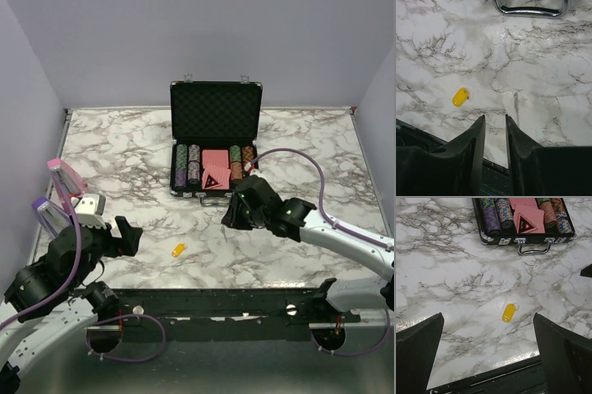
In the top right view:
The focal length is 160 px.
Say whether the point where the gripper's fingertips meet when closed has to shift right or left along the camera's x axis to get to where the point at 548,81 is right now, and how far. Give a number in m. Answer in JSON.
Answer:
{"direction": "right", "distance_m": 0.079}

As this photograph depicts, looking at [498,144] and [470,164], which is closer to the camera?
[470,164]

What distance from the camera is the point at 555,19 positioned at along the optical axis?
0.690ft

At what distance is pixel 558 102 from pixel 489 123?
5.19 inches

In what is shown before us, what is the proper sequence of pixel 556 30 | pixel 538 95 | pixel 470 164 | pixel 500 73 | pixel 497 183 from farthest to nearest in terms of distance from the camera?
pixel 497 183 > pixel 500 73 > pixel 538 95 > pixel 556 30 > pixel 470 164

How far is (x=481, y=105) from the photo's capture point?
302 millimetres

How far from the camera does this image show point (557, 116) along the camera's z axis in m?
0.24

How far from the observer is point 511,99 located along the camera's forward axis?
27.0 cm

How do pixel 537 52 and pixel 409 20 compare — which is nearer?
pixel 537 52

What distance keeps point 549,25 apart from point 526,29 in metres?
0.03

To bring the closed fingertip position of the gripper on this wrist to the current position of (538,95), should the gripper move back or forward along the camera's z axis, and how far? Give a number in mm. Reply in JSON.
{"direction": "forward", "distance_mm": 97}

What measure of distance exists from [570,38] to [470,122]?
229 millimetres

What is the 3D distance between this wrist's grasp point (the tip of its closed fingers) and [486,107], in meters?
0.15

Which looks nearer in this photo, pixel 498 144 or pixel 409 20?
pixel 498 144

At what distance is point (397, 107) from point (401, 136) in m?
0.08

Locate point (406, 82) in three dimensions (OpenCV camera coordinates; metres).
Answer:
(-0.209, -0.037, 0.393)

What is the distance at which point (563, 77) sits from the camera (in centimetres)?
22.3

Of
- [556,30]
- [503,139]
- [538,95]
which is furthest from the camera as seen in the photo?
[503,139]

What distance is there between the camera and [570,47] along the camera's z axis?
0.691 feet

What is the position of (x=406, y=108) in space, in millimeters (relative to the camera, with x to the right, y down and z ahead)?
(-223, 26, 418)

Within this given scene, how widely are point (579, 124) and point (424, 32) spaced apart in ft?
1.09

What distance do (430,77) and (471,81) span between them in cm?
10.8

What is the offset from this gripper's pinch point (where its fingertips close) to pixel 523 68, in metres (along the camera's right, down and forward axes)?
(0.044, -0.067, 0.099)

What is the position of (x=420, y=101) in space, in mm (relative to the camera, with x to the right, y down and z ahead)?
(-172, 7, 384)

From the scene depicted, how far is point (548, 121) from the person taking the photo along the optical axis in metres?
0.25

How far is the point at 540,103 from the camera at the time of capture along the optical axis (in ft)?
0.81

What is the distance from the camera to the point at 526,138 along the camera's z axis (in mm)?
92
